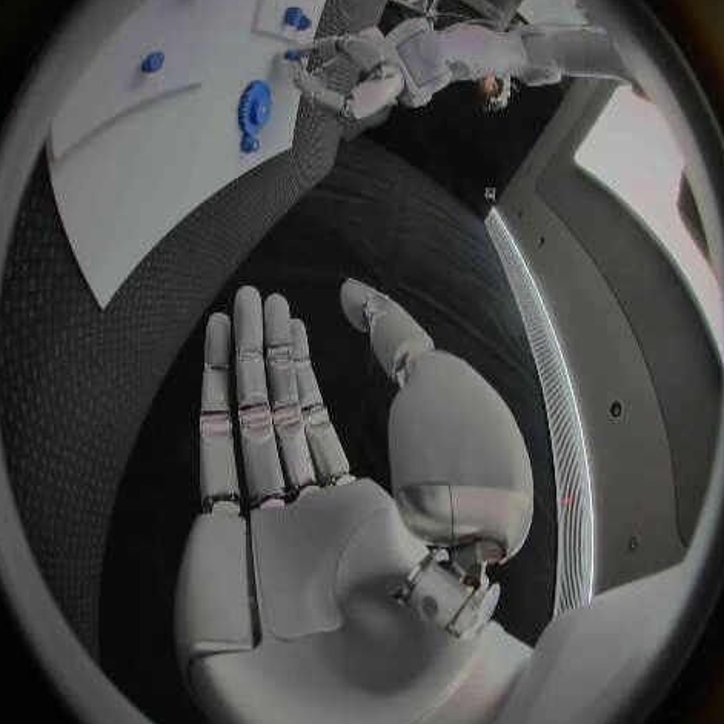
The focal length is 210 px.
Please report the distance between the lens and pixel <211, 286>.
Approximately 266 millimetres
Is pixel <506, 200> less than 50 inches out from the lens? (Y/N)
N
